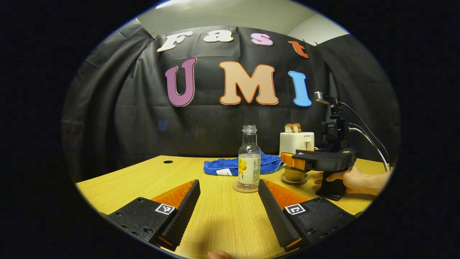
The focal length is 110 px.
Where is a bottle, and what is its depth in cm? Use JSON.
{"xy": [249, 149], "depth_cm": 27.2}
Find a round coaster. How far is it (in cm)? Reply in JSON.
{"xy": [235, 185], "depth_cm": 30.6}
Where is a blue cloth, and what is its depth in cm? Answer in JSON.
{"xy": [270, 160], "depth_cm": 43.7}
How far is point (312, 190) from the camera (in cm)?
21.3
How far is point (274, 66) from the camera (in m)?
0.606
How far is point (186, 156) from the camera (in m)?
0.647
